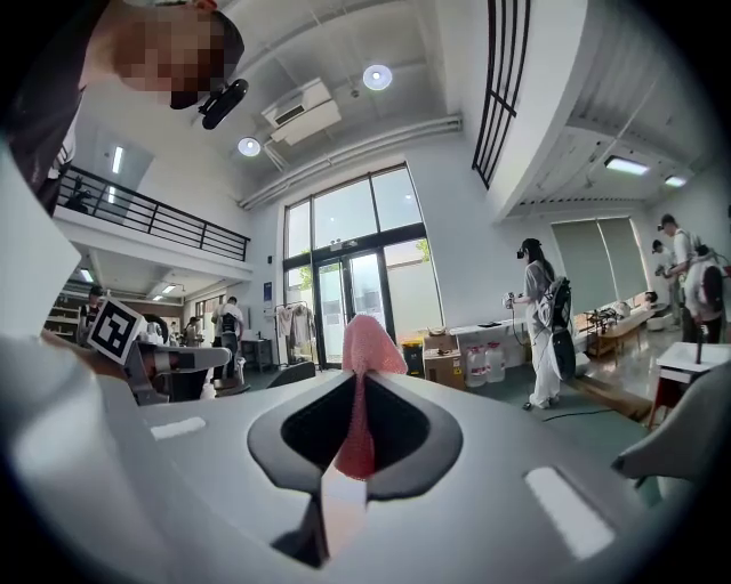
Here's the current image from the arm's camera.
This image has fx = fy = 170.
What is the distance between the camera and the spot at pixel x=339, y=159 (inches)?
131.4 inches
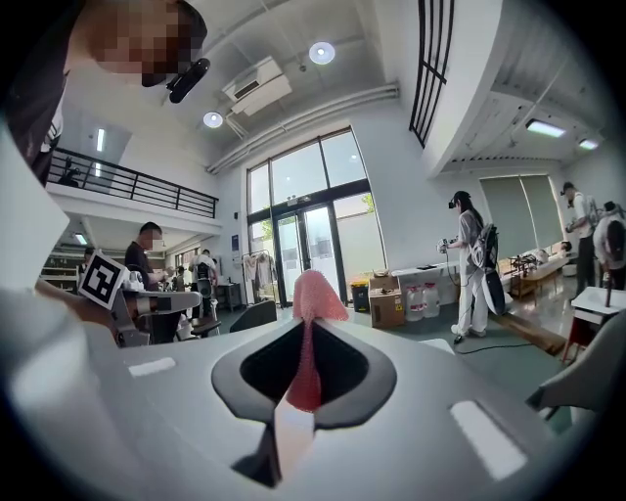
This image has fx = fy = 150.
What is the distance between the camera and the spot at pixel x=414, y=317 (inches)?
69.2 inches
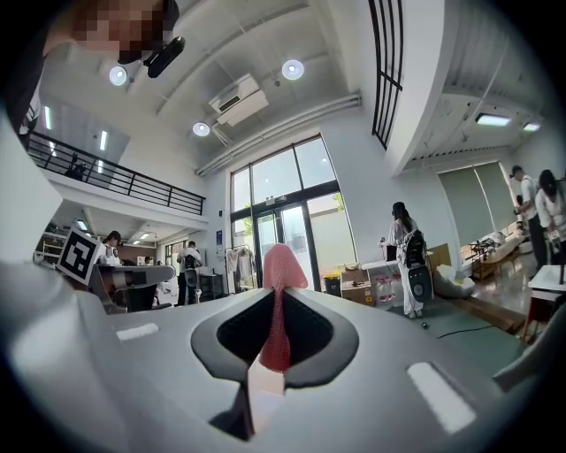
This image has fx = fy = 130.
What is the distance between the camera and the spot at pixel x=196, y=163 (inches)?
182.2 inches
